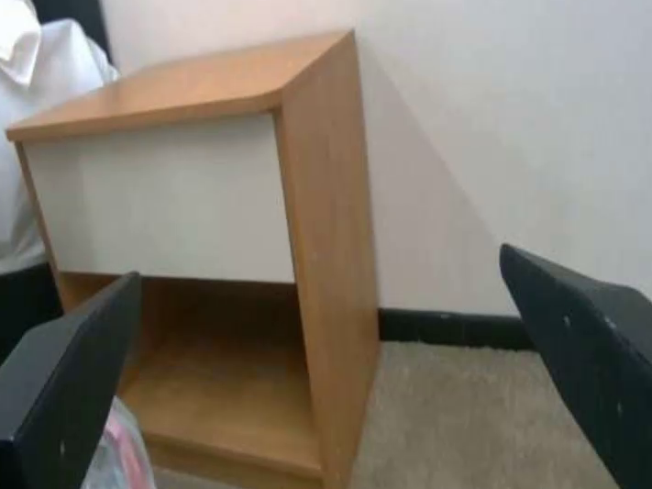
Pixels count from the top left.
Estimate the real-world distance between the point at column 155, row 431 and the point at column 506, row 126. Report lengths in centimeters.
64
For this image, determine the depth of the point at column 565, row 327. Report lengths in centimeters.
10
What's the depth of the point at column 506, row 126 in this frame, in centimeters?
70
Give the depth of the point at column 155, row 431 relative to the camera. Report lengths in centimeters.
68
